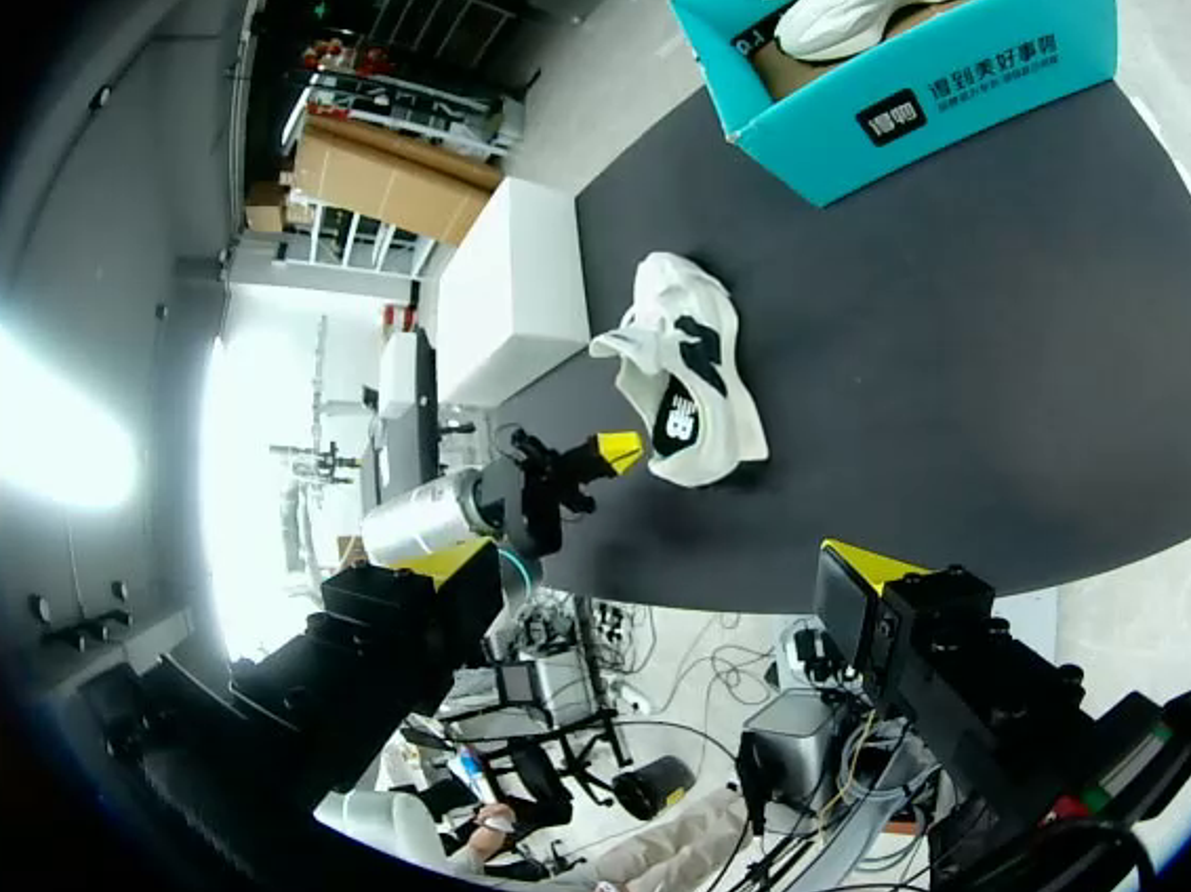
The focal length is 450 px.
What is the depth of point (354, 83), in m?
2.08
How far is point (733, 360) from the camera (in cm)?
48.2
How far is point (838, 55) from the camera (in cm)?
37.2
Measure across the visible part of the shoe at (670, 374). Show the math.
Physical span: about 13.5 cm
Endpoints: (623, 396), (736, 344)
Apparent span = sqrt((736 - 623)^2 + (396 - 344)^2) = 124 px
